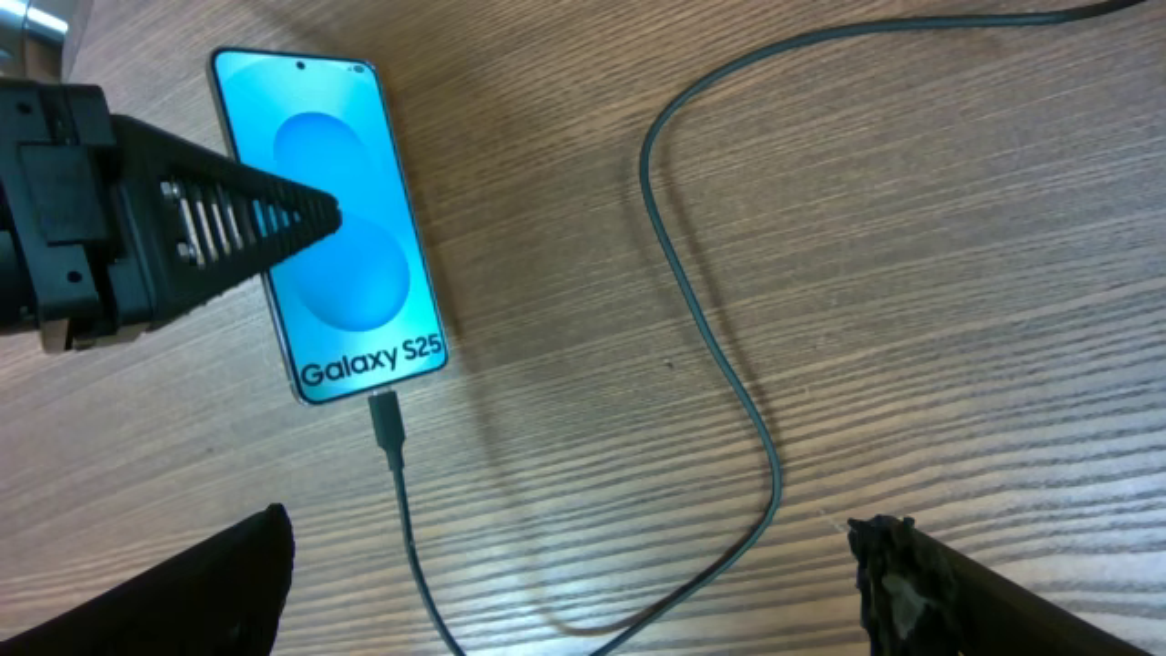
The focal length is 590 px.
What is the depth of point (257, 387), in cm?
32.2
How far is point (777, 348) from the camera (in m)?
0.255
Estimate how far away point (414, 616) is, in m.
0.318
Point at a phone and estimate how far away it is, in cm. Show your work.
Position in the image: (301, 101)
Endpoints: (287, 54), (374, 387)
Apparent size = √((374 − 287)² + (387 − 54)²) = 344 px
Physical size ≈ 14.7 cm
Depth = focal length × physical size ÷ apparent size = 590 × 14.7 ÷ 344 = 25.2 cm
